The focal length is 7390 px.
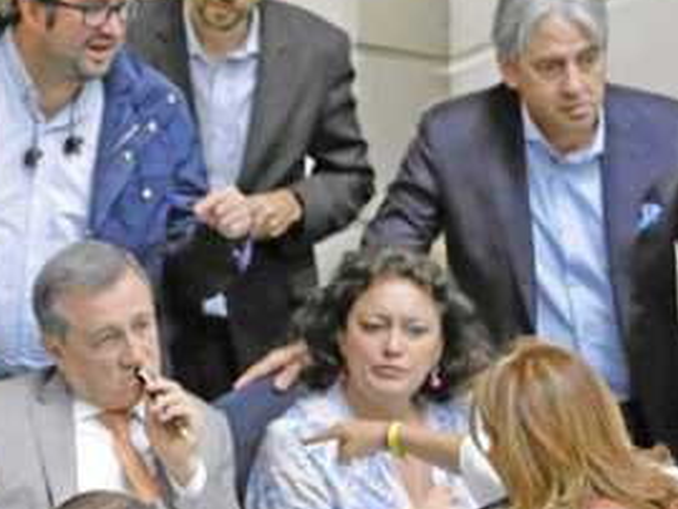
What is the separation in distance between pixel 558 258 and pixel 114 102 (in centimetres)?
132

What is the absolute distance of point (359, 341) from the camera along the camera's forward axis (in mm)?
14041

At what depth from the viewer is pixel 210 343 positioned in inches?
610

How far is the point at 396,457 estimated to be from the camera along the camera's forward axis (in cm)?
1395

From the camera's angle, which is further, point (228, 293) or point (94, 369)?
point (228, 293)

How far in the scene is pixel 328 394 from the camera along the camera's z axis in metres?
14.2

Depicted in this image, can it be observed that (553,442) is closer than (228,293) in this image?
Yes

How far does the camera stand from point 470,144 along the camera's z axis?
1544 centimetres

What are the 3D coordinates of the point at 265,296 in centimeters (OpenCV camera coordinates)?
(-15, 9, 1559)

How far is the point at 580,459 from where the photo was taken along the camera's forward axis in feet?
40.0

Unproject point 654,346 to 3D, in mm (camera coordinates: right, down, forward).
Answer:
(658, 192, 15449)

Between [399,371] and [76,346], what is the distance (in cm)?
108

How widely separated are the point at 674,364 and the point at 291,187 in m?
0.89

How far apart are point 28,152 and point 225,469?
1.39 metres

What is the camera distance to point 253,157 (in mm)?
15588

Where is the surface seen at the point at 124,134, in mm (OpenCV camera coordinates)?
(-421, -235, 14521)

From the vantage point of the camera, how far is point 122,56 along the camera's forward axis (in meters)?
14.7

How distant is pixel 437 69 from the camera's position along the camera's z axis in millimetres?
17495

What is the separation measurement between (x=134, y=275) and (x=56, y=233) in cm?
142

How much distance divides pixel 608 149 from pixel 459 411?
1.33 metres
